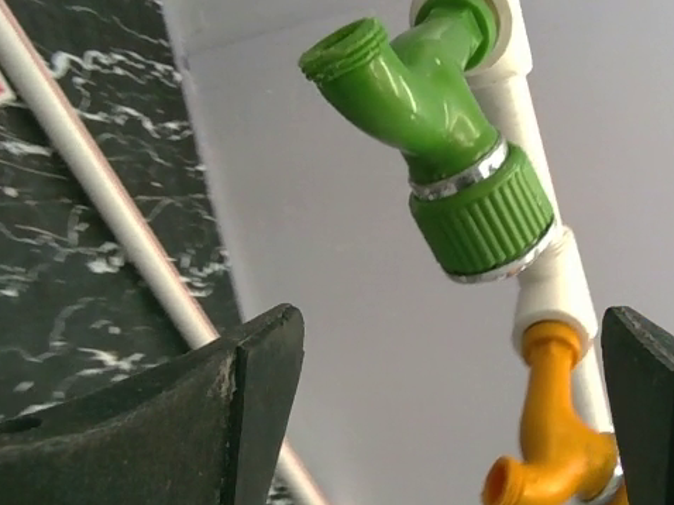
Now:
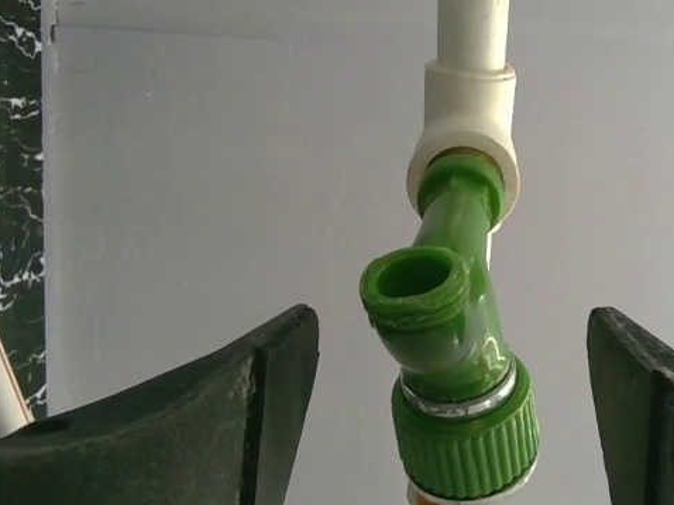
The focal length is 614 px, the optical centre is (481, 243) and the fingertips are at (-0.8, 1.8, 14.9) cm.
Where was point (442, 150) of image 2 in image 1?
out of view
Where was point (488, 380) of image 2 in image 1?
[472, 153]
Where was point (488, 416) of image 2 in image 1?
[480, 185]
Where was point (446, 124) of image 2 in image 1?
out of view
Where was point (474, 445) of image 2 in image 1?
[473, 212]
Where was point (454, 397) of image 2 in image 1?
[445, 171]
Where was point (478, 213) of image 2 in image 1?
[458, 32]
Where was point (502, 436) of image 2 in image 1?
[500, 205]
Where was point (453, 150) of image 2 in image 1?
out of view
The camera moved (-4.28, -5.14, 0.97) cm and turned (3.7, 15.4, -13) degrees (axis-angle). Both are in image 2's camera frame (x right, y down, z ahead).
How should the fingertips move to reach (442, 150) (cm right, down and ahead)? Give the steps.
In image 1: out of view, so can't triangulate
Depth ≈ 19.9 cm
Right of the camera = (x - centre x) · depth / focal length = (442 - 481) · 19.9 / 614 = -1.3 cm
Down from the camera = (y - centre y) · depth / focal length = (150 - 243) · 19.9 / 614 = -3.0 cm
Offset = (right, down, depth) - fingertips = (-1.3, -3.0, 19.9) - (-0.8, 1.8, 14.9) = (-0.5, -4.8, 5.0) cm
Between the fingers? no
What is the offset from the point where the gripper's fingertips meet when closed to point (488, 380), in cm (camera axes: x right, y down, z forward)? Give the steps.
In image 1: (472, 153)
Lens distortion: small
With the camera's turn undone = (472, 153) rotated by (-3.7, -15.4, 13) degrees = (321, 172)
Shift in y = 172 - 380 = -208 px
Pixels from centre = 172 - 243 = -71 px
Depth = (focal length · move down - pixels from centre · move ahead) / shift = (614 · (-5.14) - (-71) · 0.97) / (-208) = (-3155.96 - (-68.87)) / (-208) = -3087.09 / (-208) = 14.8 cm
Right of the camera = (x - centre x) · depth / focal length = (488 - 481) · 14.8 / 614 = 0.2 cm
Down from the camera = (y - centre y) · depth / focal length = (380 - 243) · 14.8 / 614 = 3.3 cm
Offset = (right, down, depth) - fingertips = (0.2, 3.3, 14.8) - (-0.8, 1.8, 14.9) = (1.0, 1.5, -0.1) cm
Between the fingers? yes
